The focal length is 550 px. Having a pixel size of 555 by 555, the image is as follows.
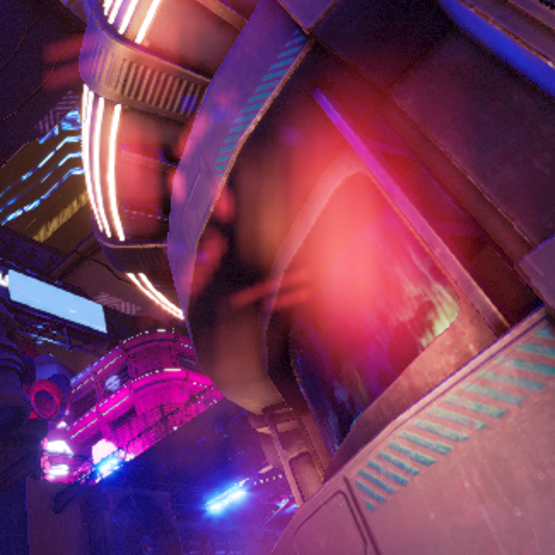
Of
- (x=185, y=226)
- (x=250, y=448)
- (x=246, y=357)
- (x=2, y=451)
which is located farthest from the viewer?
(x=250, y=448)

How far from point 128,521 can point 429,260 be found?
74.8 ft

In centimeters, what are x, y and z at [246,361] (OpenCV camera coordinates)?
(-30, 69, 495)

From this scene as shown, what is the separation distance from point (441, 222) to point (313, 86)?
107 centimetres

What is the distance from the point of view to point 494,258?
247cm

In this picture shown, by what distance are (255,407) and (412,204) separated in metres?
4.03

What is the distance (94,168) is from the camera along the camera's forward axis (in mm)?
4973

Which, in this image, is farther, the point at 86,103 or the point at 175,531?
the point at 175,531

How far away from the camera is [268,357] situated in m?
4.60

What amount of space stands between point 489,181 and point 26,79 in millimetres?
11094

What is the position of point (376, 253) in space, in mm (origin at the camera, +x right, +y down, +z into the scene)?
(552, -163, 3303)

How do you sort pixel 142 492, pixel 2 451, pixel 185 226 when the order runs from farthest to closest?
1. pixel 2 451
2. pixel 142 492
3. pixel 185 226

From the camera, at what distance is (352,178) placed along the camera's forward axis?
3.22m

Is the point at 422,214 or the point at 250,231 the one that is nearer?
the point at 422,214

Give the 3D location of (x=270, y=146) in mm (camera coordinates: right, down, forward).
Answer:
(-48, -780, 3146)

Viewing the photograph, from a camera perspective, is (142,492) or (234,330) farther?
(142,492)

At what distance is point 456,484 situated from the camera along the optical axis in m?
2.00

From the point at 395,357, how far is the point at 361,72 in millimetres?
1540

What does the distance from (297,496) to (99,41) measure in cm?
445

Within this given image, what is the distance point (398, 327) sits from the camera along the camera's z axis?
316 centimetres

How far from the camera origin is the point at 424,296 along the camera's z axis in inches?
120

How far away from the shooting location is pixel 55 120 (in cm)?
1170

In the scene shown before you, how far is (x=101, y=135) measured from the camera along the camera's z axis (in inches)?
184
